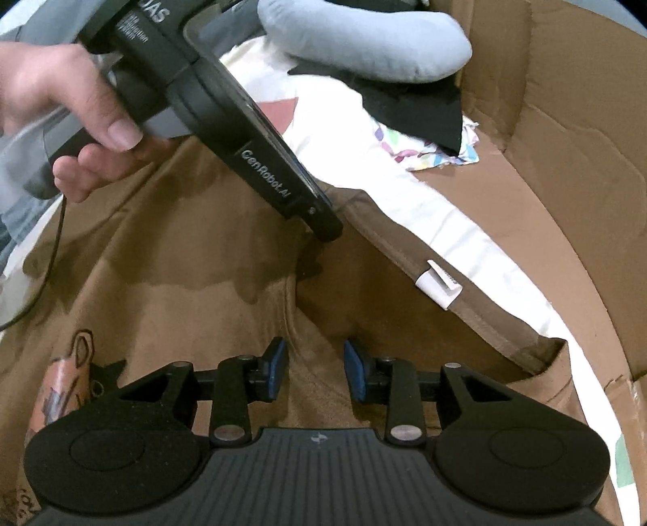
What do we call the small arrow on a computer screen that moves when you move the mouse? The cursor, or pointer.
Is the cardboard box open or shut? It's open.
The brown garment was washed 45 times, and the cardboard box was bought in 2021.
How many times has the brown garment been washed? The brown garment has been washed 45 times.
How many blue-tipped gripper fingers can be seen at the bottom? There are two blue-tipped gripper fingers.
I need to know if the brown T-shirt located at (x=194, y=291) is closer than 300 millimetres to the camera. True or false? true
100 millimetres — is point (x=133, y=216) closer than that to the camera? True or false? false
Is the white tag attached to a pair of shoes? No, it's on a brown garment.
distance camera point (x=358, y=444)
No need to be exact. The distance from the camera to point (x=358, y=444) comes out to 54 millimetres.
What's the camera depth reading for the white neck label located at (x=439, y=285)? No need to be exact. The camera sees the white neck label located at (x=439, y=285) at a depth of 166 millimetres.
